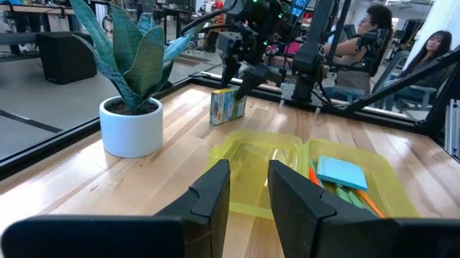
Find the distance between the crayon box seen at column 227, row 106 and the camera. In meters, please.
Answer:
0.517
Note to self: check how much farther point column 323, row 96 is from the camera than point column 122, row 140. In meters, please.
Answer:
0.359
Relative to the camera, is point column 149, row 56 farther off than point column 349, row 242?
Answer:
yes
What's the depth to point column 282, row 96? In meters, please.
Answer:
0.690
Which is closer to where the photo was taken from, point column 410, row 122 or point column 137, row 153?
Answer:
point column 137, row 153
Give me the direct distance from point column 349, row 242 to the crayon box seen at column 227, row 106. In meters, please.
Answer:
0.477
